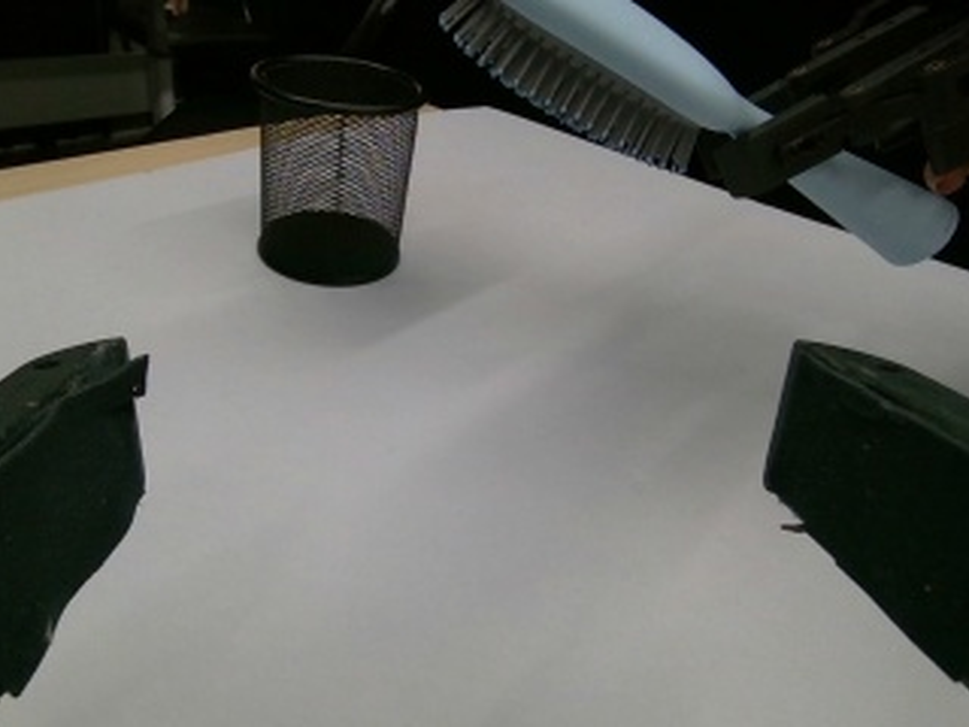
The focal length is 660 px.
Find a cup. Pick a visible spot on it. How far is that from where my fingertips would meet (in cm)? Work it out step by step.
Where the fingertips would meet: pixel (470, 375), depth ≈ 11.2 cm
Cup: pixel (328, 107), depth ≈ 29.8 cm
Ahead = object depth − fingertip depth = 29.8 − 11.2 = 18.6 cm
Right of the fingertips ≈ -4.8 cm
Down from the fingertips ≈ -11.8 cm
Total distance = √(ahead² + right² + down²) = √(18.6² + (-4.8)² + (-11.8)²) = 22.5 cm
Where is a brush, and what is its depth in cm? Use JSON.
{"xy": [588, 56], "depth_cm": 23.3}
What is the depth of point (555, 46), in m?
0.238
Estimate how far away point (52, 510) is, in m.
0.069
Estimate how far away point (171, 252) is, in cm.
36.9
